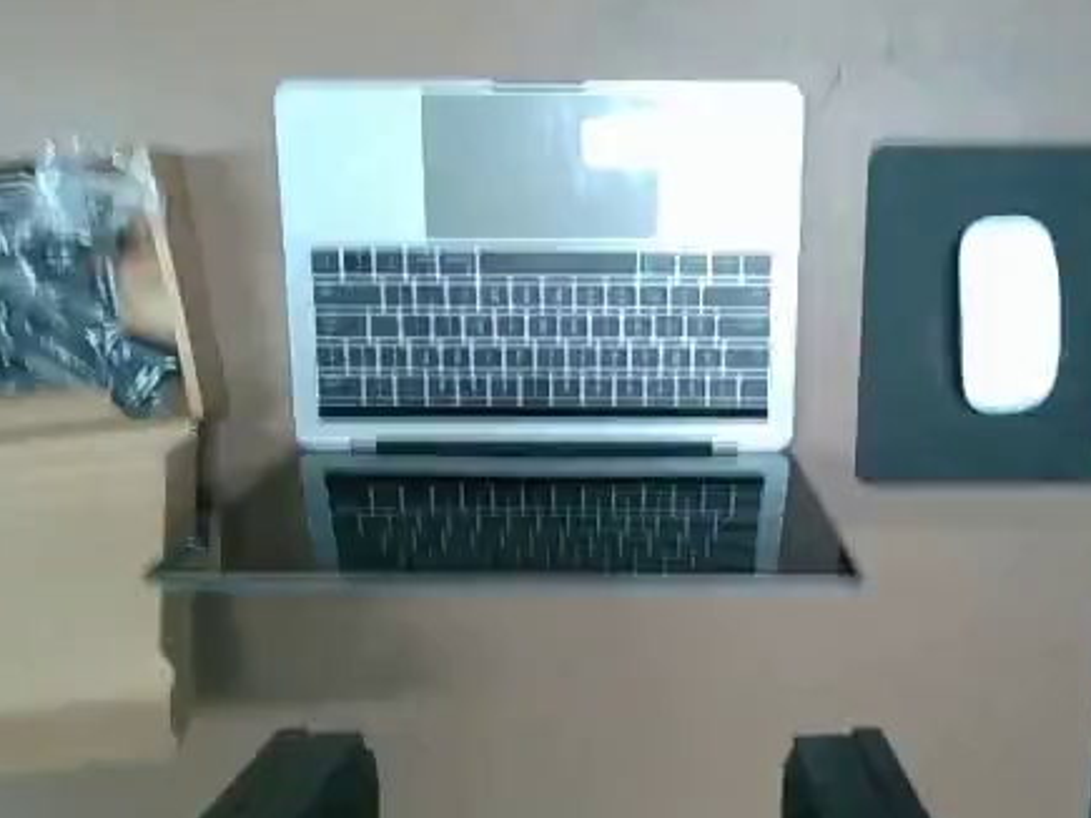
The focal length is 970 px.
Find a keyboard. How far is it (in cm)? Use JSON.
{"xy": [427, 329], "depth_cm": 58.4}
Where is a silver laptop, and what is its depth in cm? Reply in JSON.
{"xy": [545, 274], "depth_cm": 57.8}
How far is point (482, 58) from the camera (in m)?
0.56
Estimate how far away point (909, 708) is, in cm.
64.1
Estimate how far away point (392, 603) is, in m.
0.62
